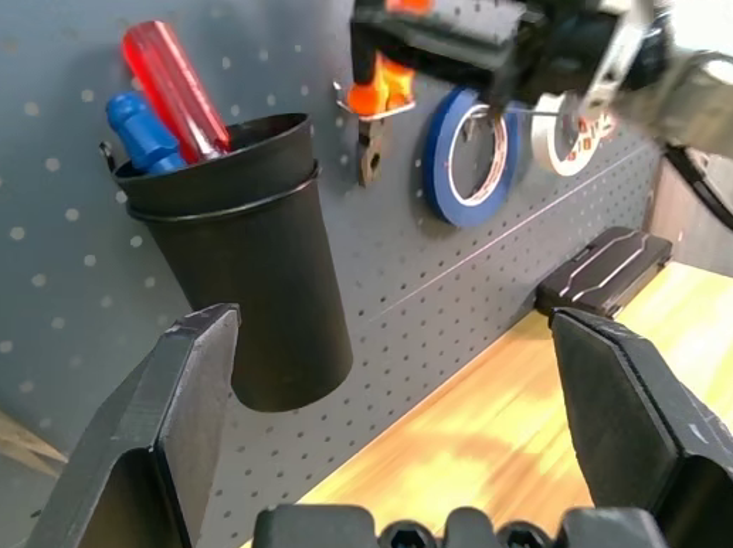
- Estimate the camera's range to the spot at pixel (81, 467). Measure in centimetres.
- 7.3cm
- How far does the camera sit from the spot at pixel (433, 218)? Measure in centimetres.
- 45.9cm
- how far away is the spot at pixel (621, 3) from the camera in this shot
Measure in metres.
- 0.252m
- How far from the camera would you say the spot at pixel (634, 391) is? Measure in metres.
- 0.089m
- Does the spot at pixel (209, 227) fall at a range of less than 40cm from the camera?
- Yes
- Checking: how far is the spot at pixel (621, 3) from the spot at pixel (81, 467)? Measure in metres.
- 0.276m
